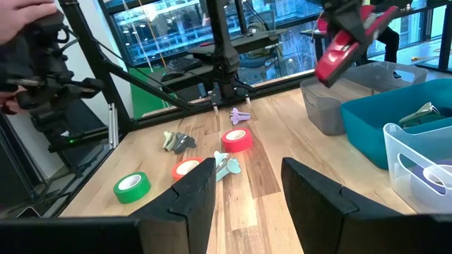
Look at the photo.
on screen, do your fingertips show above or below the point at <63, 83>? below
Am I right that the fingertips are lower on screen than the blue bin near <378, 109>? yes
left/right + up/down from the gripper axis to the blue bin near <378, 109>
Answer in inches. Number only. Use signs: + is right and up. [9.9, -2.2]
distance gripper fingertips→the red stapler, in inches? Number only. 16.3
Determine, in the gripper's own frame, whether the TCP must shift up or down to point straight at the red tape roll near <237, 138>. down
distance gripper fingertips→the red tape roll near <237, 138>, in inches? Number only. 14.5
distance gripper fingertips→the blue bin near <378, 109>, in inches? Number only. 15.3
